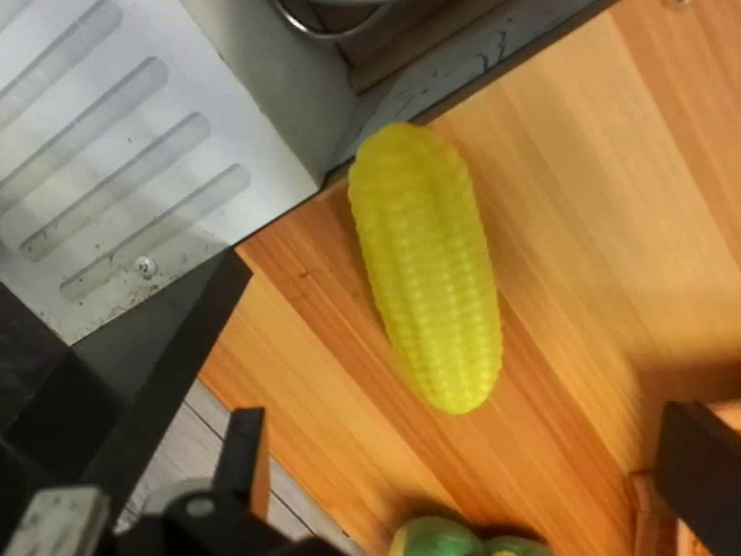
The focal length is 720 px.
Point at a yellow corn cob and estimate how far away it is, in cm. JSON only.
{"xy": [417, 217], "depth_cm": 18.1}
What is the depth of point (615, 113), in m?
0.186
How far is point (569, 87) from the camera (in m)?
0.185
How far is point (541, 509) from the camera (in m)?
0.270
